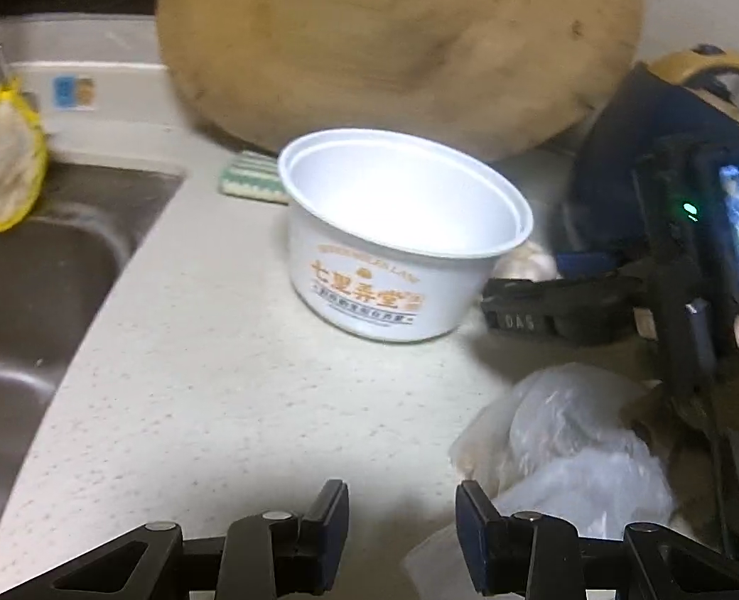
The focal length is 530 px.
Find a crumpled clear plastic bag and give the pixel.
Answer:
[575, 450]

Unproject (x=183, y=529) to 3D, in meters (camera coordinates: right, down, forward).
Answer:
(-0.078, 0.092, 0.196)

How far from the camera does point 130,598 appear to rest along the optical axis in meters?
0.064

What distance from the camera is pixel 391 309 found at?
28.2 centimetres

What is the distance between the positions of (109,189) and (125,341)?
0.207m

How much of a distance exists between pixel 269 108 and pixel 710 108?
32.7 cm

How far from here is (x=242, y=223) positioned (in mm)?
374

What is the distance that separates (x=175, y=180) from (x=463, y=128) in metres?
0.240

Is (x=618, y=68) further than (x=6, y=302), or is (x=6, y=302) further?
(x=6, y=302)

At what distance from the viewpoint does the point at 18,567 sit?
0.161m

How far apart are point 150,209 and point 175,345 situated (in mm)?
172

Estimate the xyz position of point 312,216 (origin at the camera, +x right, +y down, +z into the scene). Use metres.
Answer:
(-0.028, -0.041, 0.260)

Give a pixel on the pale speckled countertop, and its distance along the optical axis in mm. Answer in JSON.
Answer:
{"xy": [226, 393], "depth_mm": 256}

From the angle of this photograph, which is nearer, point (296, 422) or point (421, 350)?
point (296, 422)

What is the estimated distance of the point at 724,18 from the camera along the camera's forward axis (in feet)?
1.275

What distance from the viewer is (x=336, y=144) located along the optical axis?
0.327 m

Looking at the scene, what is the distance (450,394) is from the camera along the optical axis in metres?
0.288

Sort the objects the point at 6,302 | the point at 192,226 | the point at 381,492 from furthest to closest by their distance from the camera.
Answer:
1. the point at 6,302
2. the point at 192,226
3. the point at 381,492

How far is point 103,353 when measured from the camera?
257 millimetres
